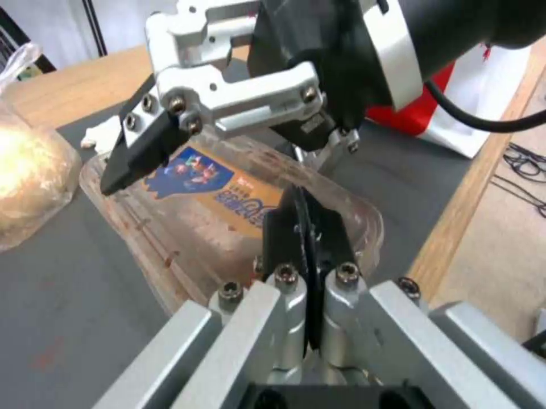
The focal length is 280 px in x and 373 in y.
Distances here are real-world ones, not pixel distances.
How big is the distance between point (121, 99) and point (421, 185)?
0.40m

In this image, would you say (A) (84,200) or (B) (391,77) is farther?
(A) (84,200)

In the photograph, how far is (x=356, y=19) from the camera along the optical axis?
101 mm

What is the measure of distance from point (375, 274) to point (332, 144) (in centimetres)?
6.9

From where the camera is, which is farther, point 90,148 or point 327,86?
point 90,148

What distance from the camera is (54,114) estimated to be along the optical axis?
379mm

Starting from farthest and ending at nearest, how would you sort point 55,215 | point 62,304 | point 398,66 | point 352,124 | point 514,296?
1. point 514,296
2. point 55,215
3. point 62,304
4. point 352,124
5. point 398,66

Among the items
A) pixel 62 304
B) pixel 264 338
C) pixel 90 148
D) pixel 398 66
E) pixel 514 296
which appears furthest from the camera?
pixel 514 296

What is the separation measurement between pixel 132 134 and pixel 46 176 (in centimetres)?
17.2

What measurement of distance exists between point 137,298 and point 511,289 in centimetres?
136.0

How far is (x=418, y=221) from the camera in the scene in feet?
0.65

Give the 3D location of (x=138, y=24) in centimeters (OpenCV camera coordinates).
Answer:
(-143.0, -146.4, 292.6)

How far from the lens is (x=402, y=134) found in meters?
0.28

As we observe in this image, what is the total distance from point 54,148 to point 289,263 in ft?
0.80

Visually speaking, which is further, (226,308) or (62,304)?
(62,304)

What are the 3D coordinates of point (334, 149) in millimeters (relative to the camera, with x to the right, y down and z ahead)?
(37, -25, 162)

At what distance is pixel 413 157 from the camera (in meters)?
0.25

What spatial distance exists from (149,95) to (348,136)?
4.19 inches

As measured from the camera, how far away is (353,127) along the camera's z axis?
152 millimetres

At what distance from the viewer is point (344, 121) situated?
5.76 inches

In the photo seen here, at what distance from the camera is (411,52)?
0.10 metres

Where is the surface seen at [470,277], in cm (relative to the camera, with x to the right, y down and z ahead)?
(80.5, 21.7, 110.9)

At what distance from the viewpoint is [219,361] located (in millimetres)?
64
